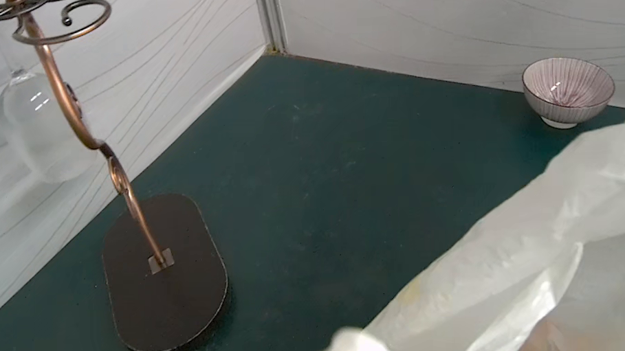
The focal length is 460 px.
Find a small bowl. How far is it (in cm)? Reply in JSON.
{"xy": [566, 93], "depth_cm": 64.0}
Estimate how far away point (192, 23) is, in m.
0.738
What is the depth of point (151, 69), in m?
0.680
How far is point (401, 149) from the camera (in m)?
0.640
